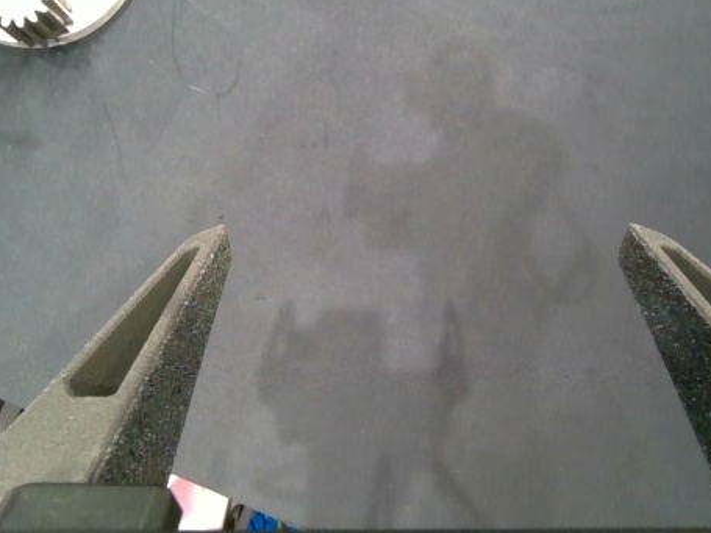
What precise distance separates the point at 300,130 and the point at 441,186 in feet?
0.33

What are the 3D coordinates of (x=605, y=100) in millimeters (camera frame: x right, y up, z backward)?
(173, 115, -341)

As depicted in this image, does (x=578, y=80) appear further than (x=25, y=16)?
Yes

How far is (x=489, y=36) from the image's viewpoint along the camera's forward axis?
0.34m

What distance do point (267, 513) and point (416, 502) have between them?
0.09 meters

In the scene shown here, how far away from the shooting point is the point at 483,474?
0.33m

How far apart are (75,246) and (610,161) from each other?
1.169 ft

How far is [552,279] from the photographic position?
334 mm

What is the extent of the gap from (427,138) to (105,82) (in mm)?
212

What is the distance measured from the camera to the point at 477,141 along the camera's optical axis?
337 mm

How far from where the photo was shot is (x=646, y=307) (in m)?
0.11

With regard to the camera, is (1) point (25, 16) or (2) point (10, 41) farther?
(2) point (10, 41)

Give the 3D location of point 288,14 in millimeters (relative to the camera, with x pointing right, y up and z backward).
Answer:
(-44, 168, -339)

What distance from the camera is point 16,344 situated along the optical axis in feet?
1.06

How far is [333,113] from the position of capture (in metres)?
0.34

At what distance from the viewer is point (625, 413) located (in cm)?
33.0

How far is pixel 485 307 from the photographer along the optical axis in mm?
332

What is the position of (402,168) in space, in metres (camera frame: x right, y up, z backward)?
(0.031, 0.065, -0.335)

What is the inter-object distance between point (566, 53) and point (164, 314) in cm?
34.4

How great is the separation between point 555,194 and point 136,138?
27.8 cm
